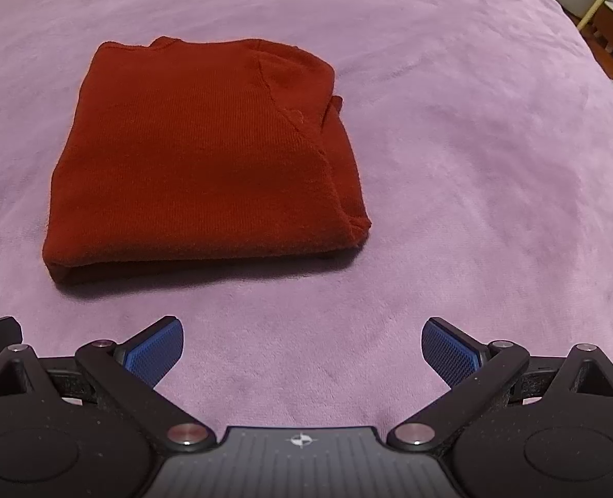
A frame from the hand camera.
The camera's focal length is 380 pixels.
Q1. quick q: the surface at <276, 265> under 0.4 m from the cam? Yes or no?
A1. yes

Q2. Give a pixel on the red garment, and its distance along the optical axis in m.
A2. <204, 159>, 0.256 m

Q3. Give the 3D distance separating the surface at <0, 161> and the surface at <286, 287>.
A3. 0.349 m

